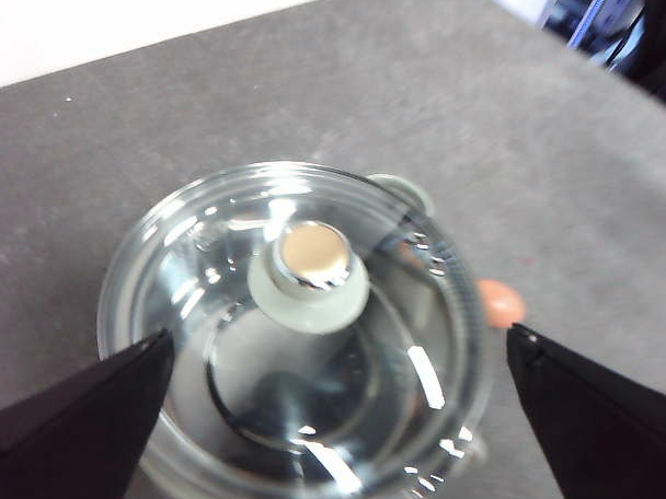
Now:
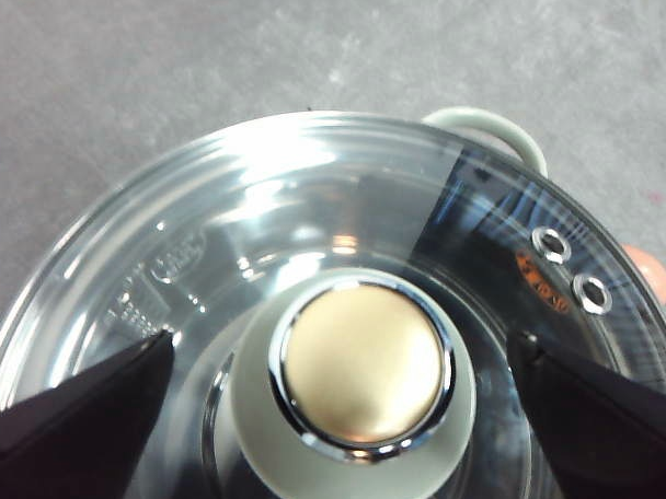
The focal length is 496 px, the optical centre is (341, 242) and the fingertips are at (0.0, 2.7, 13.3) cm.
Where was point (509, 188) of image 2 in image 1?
[400, 213]
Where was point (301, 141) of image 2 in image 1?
[289, 178]
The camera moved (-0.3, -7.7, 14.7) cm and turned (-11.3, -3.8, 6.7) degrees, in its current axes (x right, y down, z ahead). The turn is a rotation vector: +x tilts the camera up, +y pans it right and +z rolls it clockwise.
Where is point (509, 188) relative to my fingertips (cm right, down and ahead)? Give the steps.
Same point in image 1: (400, 213)
Lens distortion: small
Without the rotation = (400, 213) rotated by (11.3, 3.8, -6.7) degrees = (426, 103)
Disparity in y = 103 - 188 = -85 px
Pixels from centre = 103 - 242 = -139 px
Depth = (focal length * move down - pixels from centre * move ahead) / disparity = (496 * (-7.7) - (-139) * 14.7) / (-85) = (-3819.2 - (-2043.3)) / (-85) = -1775.9 / (-85) = 20.9 cm
Right of the camera = (x - centre x) * depth / focal length = (509 - 341) * 20.9 / 496 = 7.1 cm
Down from the camera = (y - centre y) * depth / focal length = (188 - 242) * 20.9 / 496 = -2.3 cm
From the fingertips = (right, down, depth) - fingertips = (7.1, -2.3, 20.9) - (0.0, 2.7, 13.3) = (7.1, -5.0, 7.6) cm
Between the fingers? no
